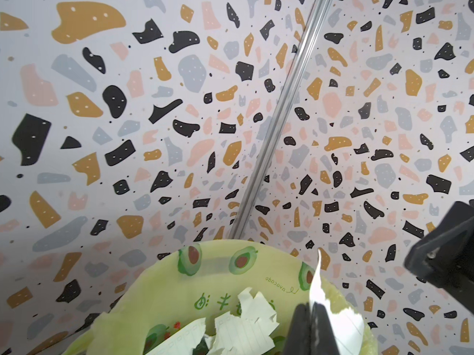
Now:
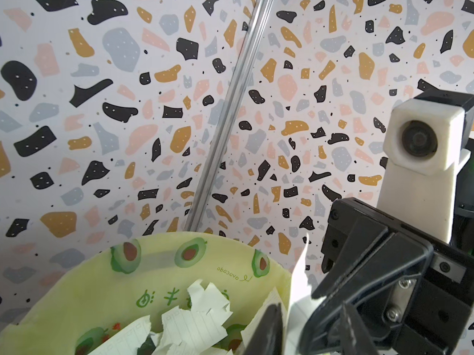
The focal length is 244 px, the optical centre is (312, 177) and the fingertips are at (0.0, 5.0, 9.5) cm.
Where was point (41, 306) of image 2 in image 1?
[127, 298]
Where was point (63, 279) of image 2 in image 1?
[142, 275]
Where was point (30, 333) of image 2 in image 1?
[118, 322]
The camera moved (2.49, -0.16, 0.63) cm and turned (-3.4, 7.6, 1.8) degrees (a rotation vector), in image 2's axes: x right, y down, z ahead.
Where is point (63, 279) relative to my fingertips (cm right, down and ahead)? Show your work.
Same point in image 1: (142, 275)
Lens distortion: small
Without the rotation = (142, 275) rotated by (3.4, -7.6, -1.8) degrees = (97, 274)
Disparity in x = 97 - 63 = 34 px
Pixels from centre = 97 - 312 = -215 px
Depth = (focal length * move right - pixels from centre * move ahead) / disparity = (244 * 2.49 - (-215) * 0.63) / 34 = (607.56 - (-135.45)) / 34 = 743.01 / 34 = 21.9 cm
Right of the camera ≈ -22.5 cm
Down from the camera ≈ 8.5 cm
Offset = (right, down, depth) - fingertips = (-22.5, 8.5, 21.9) - (0.0, 5.0, 9.5) = (-22.5, 3.5, 12.4) cm
Between the fingers? no
